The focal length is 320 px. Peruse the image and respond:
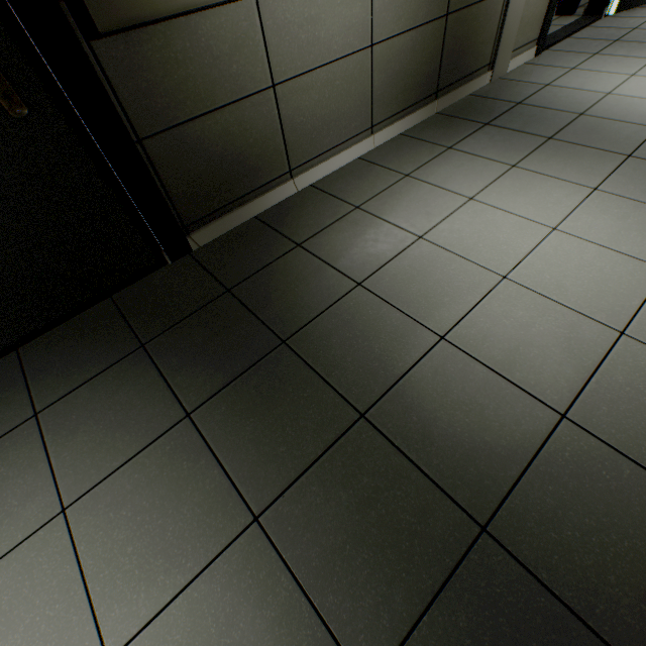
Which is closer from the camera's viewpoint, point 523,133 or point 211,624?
point 211,624

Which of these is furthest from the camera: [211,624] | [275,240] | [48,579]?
[275,240]

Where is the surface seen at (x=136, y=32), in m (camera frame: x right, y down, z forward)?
(-0.78, -1.21, 1.35)

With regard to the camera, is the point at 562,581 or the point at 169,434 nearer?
the point at 562,581

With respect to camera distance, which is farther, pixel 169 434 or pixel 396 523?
pixel 169 434

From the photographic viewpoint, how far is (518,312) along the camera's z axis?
1446mm

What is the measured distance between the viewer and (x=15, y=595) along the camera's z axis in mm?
1008

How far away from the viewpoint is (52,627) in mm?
948

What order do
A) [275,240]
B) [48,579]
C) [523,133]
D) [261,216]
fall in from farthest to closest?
[523,133] > [261,216] > [275,240] > [48,579]

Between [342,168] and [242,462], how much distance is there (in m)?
2.17

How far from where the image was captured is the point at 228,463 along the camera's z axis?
118 centimetres

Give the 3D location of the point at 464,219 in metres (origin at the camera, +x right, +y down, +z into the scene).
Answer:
(0.84, -0.61, 1.90)

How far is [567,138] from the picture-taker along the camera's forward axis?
234 centimetres

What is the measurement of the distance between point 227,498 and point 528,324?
139cm

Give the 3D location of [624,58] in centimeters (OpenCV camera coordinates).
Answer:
(296, -261, 318)

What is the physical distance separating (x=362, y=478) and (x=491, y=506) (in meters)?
0.40

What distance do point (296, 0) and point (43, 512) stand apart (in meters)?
2.56

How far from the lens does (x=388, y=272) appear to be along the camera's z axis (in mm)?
1705

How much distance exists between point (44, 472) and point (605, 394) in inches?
83.6

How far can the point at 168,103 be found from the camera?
155 centimetres

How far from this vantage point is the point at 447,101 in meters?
2.91

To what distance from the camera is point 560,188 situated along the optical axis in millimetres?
1980

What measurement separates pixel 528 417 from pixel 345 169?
2.06 meters
